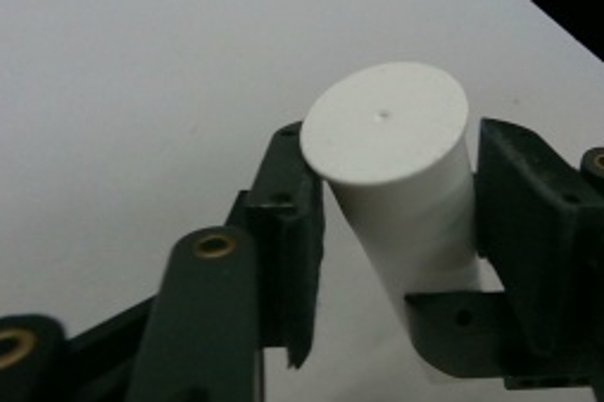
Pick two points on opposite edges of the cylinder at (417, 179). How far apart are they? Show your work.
Physical size ≈ 2.4 cm
Edge pixels: (342, 216), (469, 155)
Apparent size = √((469 − 342)² + (216 − 155)²) = 141 px
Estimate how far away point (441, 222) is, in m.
0.087
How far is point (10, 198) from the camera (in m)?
0.158
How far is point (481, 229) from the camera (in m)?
0.097
